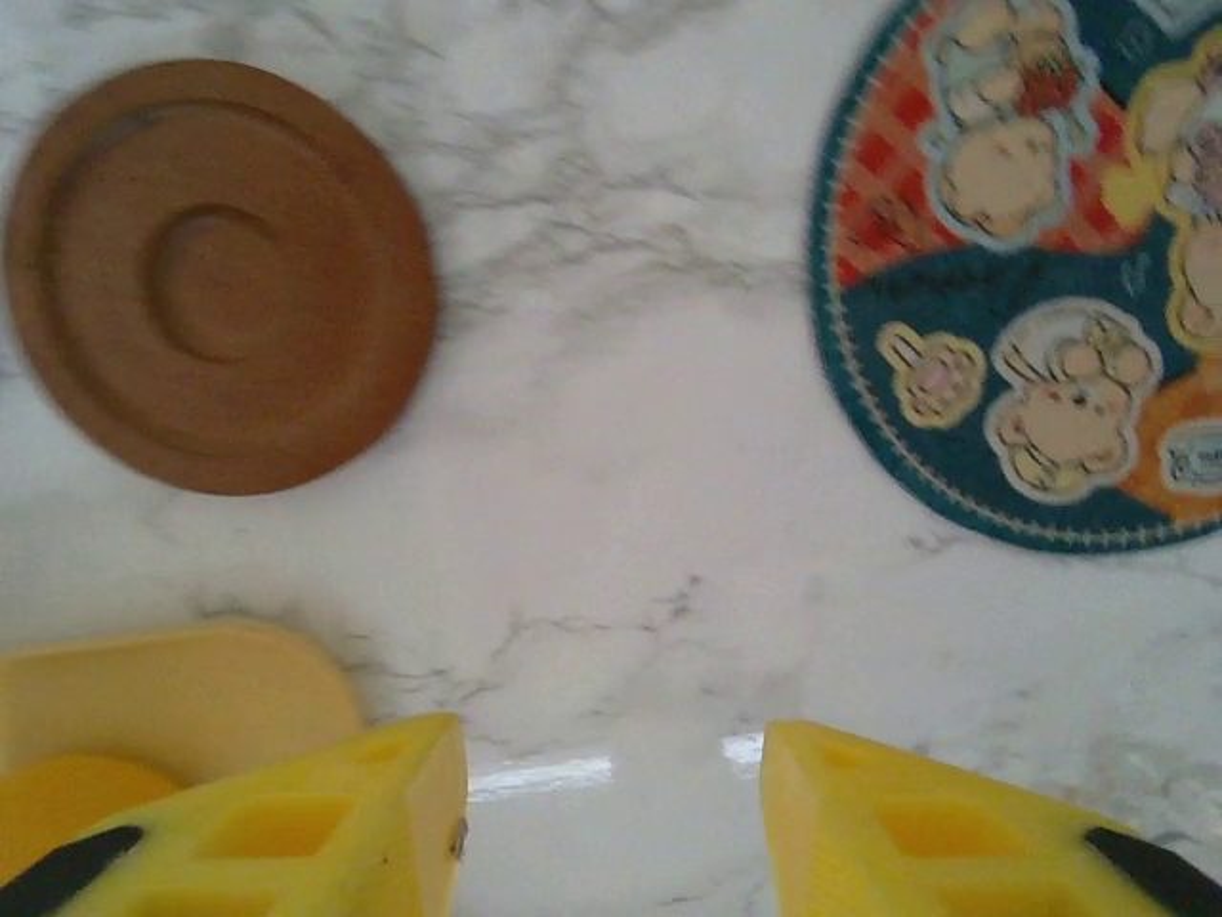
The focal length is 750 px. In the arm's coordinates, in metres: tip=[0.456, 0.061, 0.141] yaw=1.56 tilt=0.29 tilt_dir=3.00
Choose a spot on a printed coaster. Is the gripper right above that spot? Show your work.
Printed coaster: pixel (1016, 220)
Going straight down, the gripper lands at: (600, 527)
Error right in the picture ≈ 0.113 m
Error up in the picture ≈ 0.085 m
Picture right, in the arm's axes = (cos(yaw), sin(yaw)) = (cos(1.56), sin(1.56)) = (0.011, 1.000)
Picture up, in the arm's axes = (-sin(yaw), cos(yaw)) = (-1.000, 0.011)
Move = error right · picture right + error up · picture up = 0.113 · (0.011, 1.000) + 0.085 · (-1.000, 0.011) = (-0.084, 0.114) m
New position = tip + move = (0.456, 0.061) + (-0.084, 0.114) = (0.372, 0.175) m
Distance to move = √((-0.084)² + 0.114²) = 0.142 m
Lined up (within 0.02 m)? 0.142 ≥ 0.02, so no
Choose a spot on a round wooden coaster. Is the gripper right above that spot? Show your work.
Round wooden coaster: pixel (222, 291)
Going straight down, the gripper lands at: (600, 527)
Error right in the picture ≈ -0.099 m
Error up in the picture ≈ 0.065 m
Picture right, in the arm's axes = (cos(yaw), sin(yaw)) = (cos(1.56), sin(1.56)) = (0.011, 1.000)
Picture up, in the arm's axes = (-sin(yaw), cos(yaw)) = (-1.000, 0.011)
Move = error right · picture right + error up · picture up = -0.099 · (0.011, 1.000) + 0.065 · (-1.000, 0.011) = (-0.066, -0.098) m
New position = tip + move = (0.456, 0.061) + (-0.066, -0.098) = (0.390, -0.037) m
Distance to move = √((-0.066)² + (-0.098)²) = 0.118 m
Lined up (within 0.02 m)? 0.118 ≥ 0.02, so no
